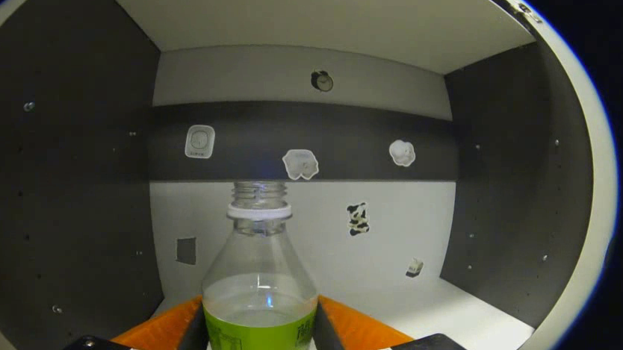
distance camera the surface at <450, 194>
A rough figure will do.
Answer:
~0.37 metres.
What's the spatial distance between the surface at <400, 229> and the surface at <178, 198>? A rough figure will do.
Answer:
~0.32 metres.
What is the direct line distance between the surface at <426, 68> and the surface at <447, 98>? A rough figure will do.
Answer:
~0.07 metres.
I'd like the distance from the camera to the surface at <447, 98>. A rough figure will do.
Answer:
~0.37 metres.
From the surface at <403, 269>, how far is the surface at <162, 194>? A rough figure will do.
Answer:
~0.38 metres.
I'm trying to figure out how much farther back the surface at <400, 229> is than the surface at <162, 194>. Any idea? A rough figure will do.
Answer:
~0.09 metres.
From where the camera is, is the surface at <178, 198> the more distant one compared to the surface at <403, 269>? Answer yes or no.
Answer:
No.
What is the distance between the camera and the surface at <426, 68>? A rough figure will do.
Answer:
~0.36 metres.
